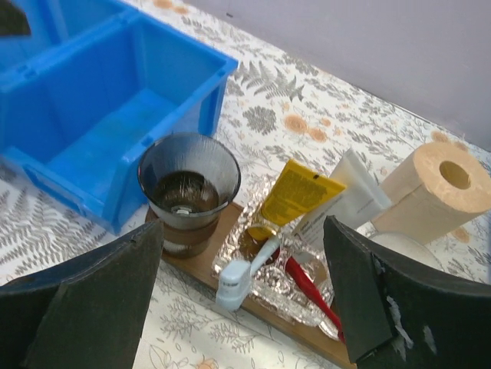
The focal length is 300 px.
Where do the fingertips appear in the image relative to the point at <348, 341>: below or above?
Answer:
above
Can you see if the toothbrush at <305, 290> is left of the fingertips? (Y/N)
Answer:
N
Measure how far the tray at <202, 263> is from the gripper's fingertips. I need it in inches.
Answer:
about 7.2 inches
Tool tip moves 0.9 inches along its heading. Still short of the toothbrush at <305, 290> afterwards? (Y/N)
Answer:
N
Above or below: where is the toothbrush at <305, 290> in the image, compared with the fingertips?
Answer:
below
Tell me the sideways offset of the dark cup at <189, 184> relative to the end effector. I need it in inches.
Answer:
2.2 inches to the left
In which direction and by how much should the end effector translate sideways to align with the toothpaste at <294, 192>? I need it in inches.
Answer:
1.5 inches to the right
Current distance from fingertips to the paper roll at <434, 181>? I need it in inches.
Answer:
about 11.4 inches
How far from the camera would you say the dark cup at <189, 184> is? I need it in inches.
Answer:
about 11.7 inches
